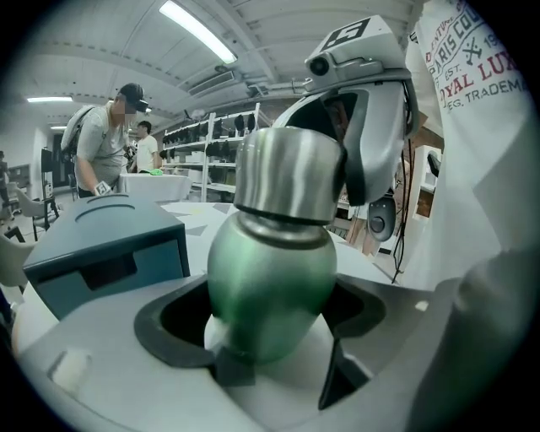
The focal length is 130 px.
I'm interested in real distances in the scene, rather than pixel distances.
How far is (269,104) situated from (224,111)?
3.988 ft

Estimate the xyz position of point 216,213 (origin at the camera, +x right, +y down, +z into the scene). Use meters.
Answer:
(-0.151, 0.001, 0.369)

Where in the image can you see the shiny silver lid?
(291, 173)

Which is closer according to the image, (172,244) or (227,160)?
(172,244)

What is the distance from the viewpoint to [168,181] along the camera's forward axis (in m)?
0.987

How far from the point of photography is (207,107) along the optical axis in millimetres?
2691

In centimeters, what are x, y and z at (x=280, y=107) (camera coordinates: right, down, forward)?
(28.9, -215.9, 213.3)

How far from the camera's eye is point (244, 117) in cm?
175.8

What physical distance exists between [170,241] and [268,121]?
8.585 feet

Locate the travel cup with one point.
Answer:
(271, 271)

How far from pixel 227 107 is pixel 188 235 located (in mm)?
3614

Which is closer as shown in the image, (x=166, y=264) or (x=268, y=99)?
(x=166, y=264)

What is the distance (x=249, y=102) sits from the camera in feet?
7.577

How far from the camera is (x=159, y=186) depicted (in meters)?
0.916

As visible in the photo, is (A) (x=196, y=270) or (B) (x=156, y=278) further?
(A) (x=196, y=270)

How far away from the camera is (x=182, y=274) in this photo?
12.7cm

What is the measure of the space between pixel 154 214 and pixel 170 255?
2.13 inches

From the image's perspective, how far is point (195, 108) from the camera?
2780 millimetres

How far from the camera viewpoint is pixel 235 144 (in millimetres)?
2041
